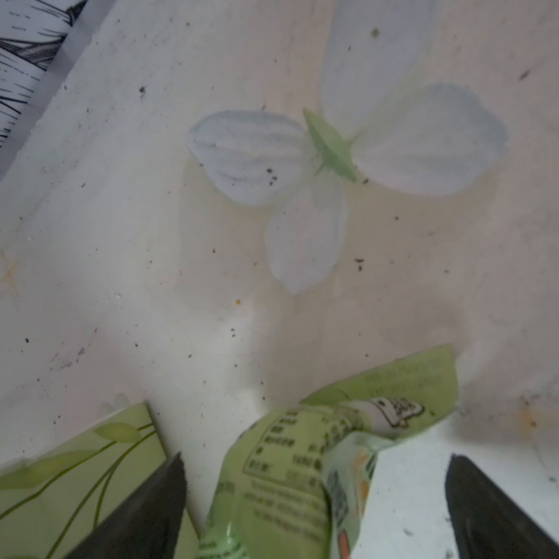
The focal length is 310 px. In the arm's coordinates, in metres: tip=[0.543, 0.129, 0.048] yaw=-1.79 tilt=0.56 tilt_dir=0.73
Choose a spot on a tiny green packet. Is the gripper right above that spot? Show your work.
Tiny green packet: pixel (298, 474)
Spot straight below the gripper: (312, 475)
Offset right in the image ≈ 0.007 m (measured in the arm's xy plane; from this camera angle, the point appears left of the landing spot)
Offset up in the image ≈ 0.017 m
Image right, in the arm's axes = (cos(yaw), sin(yaw)) = (cos(-1.79), sin(-1.79)) = (-0.217, -0.976)
Image up, in the arm's axes = (-sin(yaw), cos(yaw)) = (0.976, -0.217)
Move = offset right × image right + offset up × image up = 0.007 × (-0.217, -0.976) + 0.017 × (0.976, -0.217) = (0.015, -0.011) m
New position = tip + move = (0.543, 0.129) + (0.015, -0.011) = (0.558, 0.118) m
Distance to move = √(0.015² + (-0.011)²) = 0.019 m
Lined up (within 0.02 m)? 0.019 < 0.02, so yes
